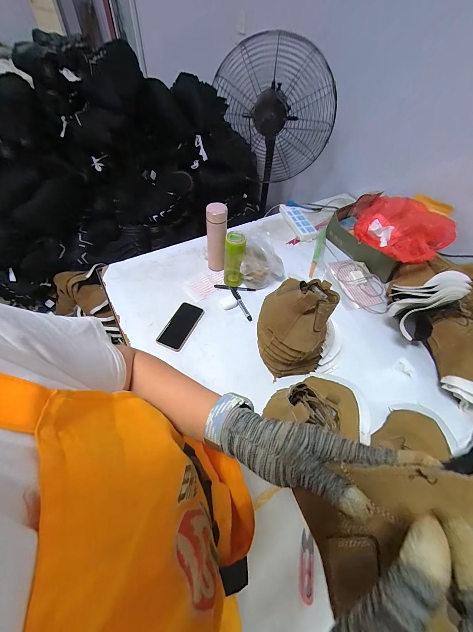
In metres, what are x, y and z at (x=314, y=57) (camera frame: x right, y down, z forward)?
(0.298, -0.992, 0.989)

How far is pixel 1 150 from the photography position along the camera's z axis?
139.5 centimetres

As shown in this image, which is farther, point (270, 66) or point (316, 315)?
point (270, 66)

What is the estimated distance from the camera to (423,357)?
0.773 m

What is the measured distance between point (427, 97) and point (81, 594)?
184.7cm

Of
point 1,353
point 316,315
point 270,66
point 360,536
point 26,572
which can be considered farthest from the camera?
point 270,66

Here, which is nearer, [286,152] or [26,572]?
[26,572]

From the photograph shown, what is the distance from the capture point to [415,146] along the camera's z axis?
1.351m

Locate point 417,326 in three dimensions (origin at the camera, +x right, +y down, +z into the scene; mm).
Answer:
(544, 32, 771)

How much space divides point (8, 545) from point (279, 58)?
4.856ft

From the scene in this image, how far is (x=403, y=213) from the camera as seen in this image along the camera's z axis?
3.368 feet

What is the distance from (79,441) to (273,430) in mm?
165

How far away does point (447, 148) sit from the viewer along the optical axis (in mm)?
1342

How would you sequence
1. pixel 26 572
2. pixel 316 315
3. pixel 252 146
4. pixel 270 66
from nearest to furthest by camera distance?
pixel 26 572 < pixel 316 315 < pixel 270 66 < pixel 252 146

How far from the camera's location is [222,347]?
0.761 m

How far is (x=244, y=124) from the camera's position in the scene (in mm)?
1251

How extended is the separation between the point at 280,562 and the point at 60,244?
1.787 metres

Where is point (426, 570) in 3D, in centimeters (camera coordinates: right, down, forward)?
(10.6, 14.3, 14.4)

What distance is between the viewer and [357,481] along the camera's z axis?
0.216 meters

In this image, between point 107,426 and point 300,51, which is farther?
point 300,51

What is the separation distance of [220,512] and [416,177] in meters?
1.847

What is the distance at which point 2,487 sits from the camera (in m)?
0.143

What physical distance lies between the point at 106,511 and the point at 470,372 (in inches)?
33.43
